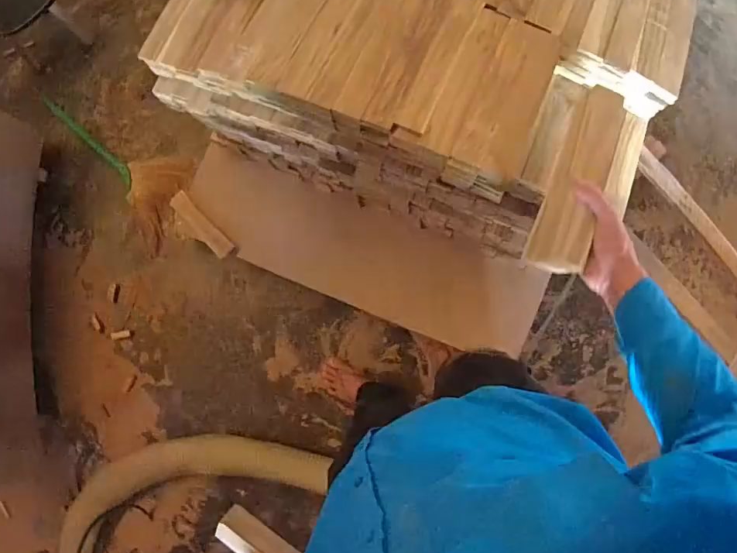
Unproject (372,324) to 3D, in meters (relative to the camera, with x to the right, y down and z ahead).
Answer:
(0.013, 0.147, 1.460)

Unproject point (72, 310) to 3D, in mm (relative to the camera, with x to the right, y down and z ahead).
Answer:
(-1105, 116, 1524)

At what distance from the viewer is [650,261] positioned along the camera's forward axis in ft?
4.763

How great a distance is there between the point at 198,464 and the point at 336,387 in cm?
58.7

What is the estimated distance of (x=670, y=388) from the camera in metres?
0.392

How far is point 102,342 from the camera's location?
1.527m

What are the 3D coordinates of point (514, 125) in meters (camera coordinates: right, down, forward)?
(0.200, -0.213, 0.623)

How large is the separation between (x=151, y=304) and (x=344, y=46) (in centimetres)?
120.1

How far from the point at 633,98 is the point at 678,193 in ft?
2.843

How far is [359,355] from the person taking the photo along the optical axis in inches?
57.80

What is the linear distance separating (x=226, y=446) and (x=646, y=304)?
1.407m

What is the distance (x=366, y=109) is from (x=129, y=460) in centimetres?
152.9

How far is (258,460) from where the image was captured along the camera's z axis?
1.492m

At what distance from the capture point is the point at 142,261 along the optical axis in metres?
1.535

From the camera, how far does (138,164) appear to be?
152.9cm

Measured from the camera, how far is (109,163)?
5.069ft

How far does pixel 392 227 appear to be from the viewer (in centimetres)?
244.7

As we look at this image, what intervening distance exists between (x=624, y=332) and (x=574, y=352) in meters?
1.058
